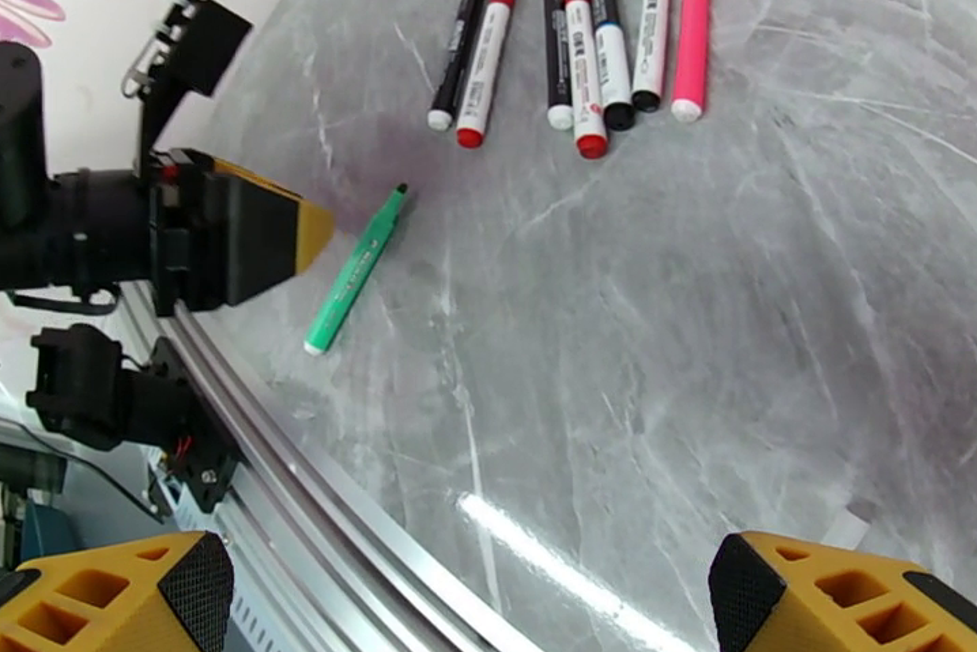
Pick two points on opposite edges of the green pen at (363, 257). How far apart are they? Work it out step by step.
Real size ≈ 12.4 cm
Edge pixels: (310, 354), (404, 184)
Size in pixels = √((404 - 310)² + (354 - 184)²) = 194 px
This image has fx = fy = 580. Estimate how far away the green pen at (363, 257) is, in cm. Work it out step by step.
Distance = focal length · real size / size in pixels = 580 · 12.4 / 194 = 37.1 cm
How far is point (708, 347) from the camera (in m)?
0.232
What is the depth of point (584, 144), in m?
0.282
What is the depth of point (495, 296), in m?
0.304
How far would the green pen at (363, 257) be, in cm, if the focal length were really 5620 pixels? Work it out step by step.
Distance = focal length · real size / size in pixels = 5620 · 12.4 / 194 = 359.2 cm
